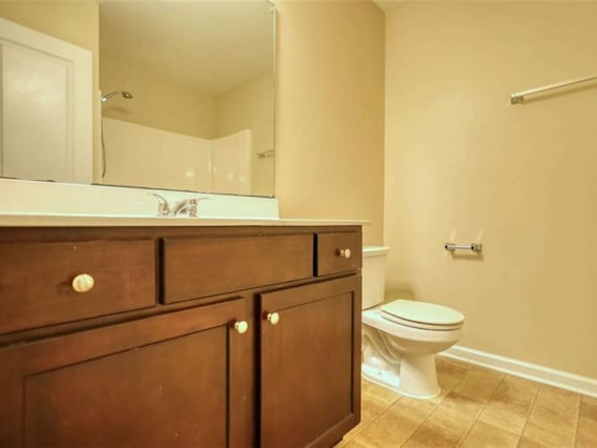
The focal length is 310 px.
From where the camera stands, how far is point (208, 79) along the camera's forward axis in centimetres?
138

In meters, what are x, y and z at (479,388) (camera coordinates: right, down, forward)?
(0.95, 0.86, 1.61)

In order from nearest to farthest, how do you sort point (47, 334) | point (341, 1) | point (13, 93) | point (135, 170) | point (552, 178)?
point (47, 334)
point (13, 93)
point (135, 170)
point (552, 178)
point (341, 1)

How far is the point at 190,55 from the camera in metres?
1.34

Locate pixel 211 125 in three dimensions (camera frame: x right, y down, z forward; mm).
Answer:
(-376, -429, 1385)

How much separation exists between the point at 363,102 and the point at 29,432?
2.14 metres

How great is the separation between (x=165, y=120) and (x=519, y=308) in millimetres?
2050

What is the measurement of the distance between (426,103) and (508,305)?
4.49 ft

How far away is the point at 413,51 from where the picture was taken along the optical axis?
7.06ft

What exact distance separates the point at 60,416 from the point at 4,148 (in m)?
0.78

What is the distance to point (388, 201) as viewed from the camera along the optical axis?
2.27 m

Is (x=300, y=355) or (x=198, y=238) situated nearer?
(x=198, y=238)

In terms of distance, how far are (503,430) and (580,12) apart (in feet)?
6.67

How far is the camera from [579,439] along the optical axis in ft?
3.99

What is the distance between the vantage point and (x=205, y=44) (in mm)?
1385

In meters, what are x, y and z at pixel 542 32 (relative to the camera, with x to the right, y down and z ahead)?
(1.32, -1.03, 1.64)

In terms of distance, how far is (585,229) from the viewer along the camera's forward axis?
1531mm

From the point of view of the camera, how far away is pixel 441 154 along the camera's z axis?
2.01 metres

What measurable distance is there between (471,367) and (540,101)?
5.12 ft

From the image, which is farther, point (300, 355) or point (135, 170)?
point (135, 170)

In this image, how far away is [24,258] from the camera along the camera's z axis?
0.53 meters

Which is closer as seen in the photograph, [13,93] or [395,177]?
[13,93]

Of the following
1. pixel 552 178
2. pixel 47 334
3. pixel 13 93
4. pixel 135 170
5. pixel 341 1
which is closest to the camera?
pixel 47 334
